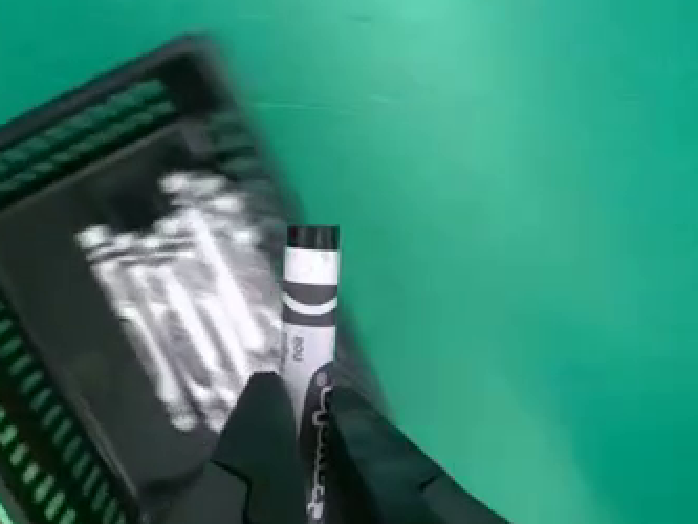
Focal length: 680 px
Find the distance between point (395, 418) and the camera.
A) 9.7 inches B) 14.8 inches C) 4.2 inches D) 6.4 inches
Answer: A
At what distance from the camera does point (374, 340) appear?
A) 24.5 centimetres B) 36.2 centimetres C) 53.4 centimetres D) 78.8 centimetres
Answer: A
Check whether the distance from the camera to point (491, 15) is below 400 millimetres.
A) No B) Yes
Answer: B
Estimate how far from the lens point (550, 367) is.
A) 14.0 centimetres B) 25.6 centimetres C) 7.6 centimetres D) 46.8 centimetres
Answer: B
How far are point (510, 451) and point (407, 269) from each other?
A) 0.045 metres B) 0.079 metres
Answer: B
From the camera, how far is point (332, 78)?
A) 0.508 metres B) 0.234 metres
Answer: B
